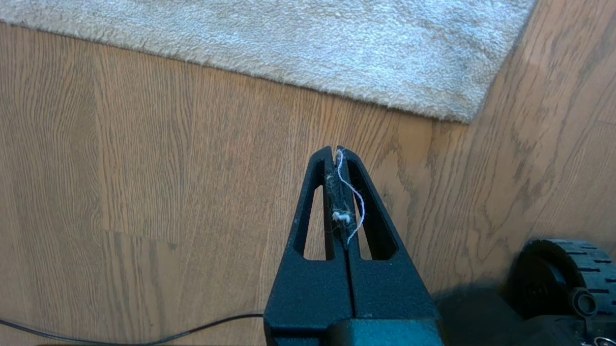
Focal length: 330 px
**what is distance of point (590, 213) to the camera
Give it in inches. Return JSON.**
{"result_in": 18.7}

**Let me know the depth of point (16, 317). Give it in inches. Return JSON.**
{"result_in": 23.9}

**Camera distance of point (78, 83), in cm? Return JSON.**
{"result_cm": 42.9}

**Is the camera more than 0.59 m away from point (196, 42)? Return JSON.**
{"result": false}

